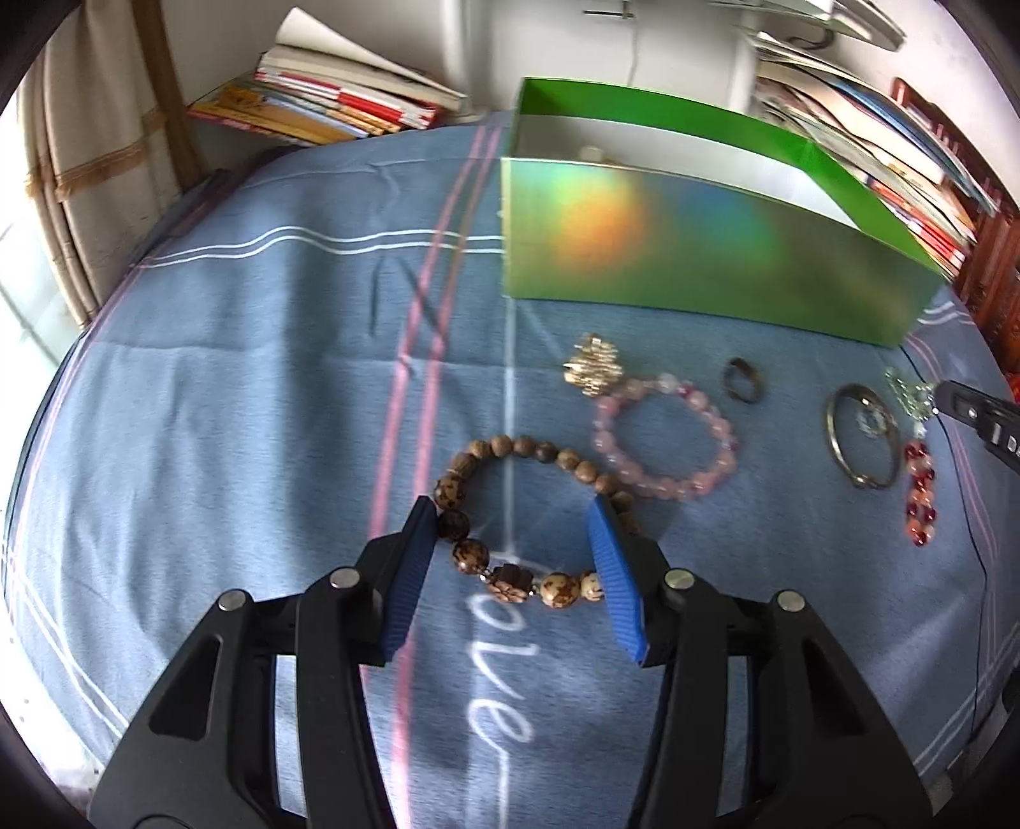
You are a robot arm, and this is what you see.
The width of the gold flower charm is 20 mm.
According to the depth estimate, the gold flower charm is 147 mm from the camera.
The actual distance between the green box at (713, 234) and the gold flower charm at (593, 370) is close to 80 mm.
